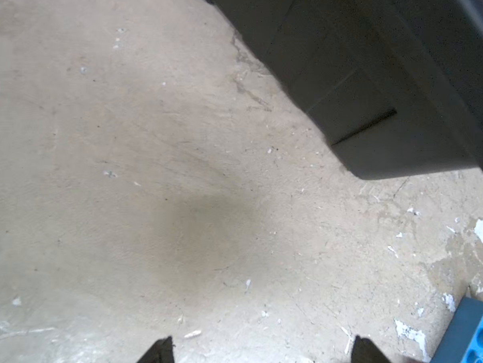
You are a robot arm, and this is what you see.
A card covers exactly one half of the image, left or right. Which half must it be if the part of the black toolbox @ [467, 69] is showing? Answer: left
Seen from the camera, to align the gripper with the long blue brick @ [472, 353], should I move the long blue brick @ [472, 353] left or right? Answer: left
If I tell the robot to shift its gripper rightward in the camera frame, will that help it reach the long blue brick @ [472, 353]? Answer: yes
